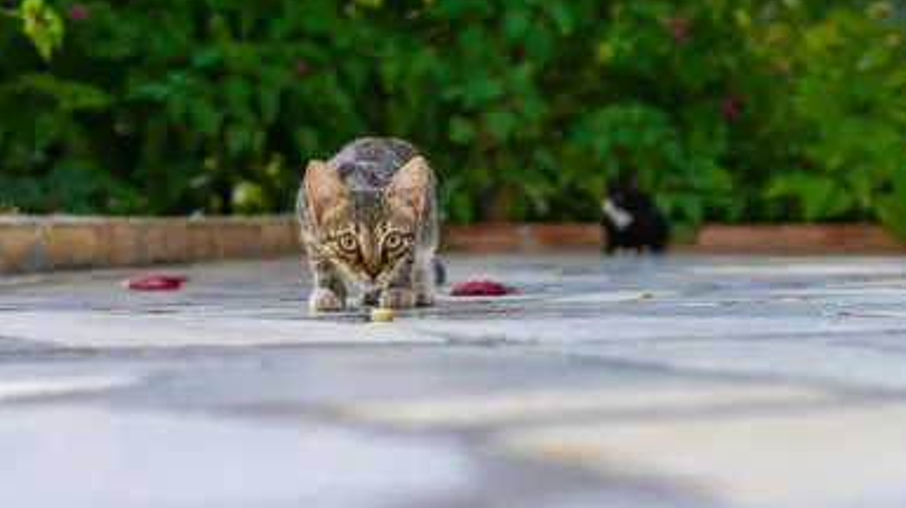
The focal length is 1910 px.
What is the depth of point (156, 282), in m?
4.520
